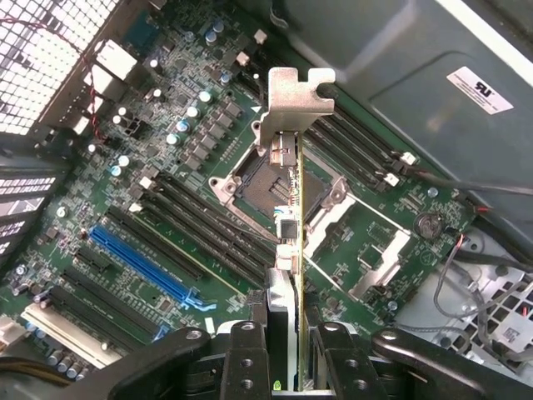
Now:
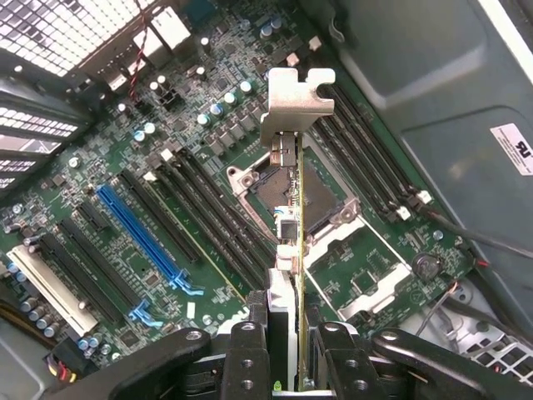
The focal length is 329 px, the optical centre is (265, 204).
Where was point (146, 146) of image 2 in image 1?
[126, 178]
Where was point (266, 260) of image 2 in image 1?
[269, 259]
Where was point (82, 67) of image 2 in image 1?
[42, 120]
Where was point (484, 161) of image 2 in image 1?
[452, 109]
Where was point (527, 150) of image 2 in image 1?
[487, 89]
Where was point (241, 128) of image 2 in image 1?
[212, 138]
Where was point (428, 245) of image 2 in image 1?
[425, 204]
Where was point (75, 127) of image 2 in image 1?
[53, 179]
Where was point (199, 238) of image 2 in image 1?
[198, 255]
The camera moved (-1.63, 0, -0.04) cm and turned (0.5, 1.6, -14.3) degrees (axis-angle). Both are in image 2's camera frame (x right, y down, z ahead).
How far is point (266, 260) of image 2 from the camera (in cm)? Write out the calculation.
Match in image 1: (269, 259)
Lens distortion: small
With the camera's turn undone = (269, 259) rotated by (-0.5, -1.6, 14.3) degrees = (246, 260)
Disparity in x = 246 - 266 = -20 px
Pixels from centre = 246 - 265 = -19 px
Depth = (focal length * move right - pixels from centre * move ahead) / disparity = (329 * (-1.63) - (-19) * (-0.04)) / (-20) = (-536.27 - 0.76) / (-20) = -537.03 / (-20) = 26.9 cm
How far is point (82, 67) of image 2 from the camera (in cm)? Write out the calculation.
Match in image 1: (42, 120)
Lens distortion: small
With the camera's turn undone = (42, 120) rotated by (-0.5, -1.6, 14.3) degrees = (57, 67)
Disparity in x = 57 - 82 = -25 px
Pixels from centre = 57 - 265 = -208 px
Depth = (focal length * move right - pixels from centre * move ahead) / disparity = (329 * (-1.63) - (-208) * (-0.04)) / (-25) = (-536.27 - 8.32) / (-25) = -544.59 / (-25) = 21.8 cm
